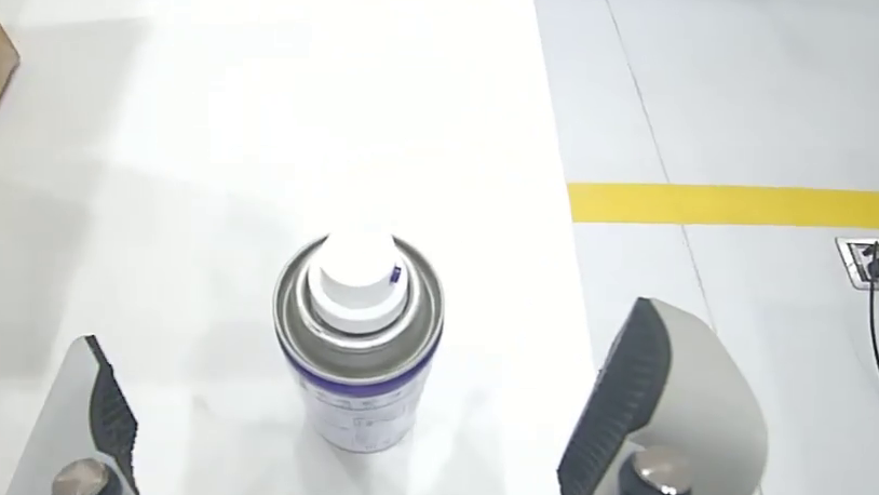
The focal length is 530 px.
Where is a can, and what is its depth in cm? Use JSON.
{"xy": [357, 302], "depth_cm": 11.8}
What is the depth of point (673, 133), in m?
1.161
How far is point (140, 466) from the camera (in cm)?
20.6
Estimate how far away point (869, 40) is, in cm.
131.6
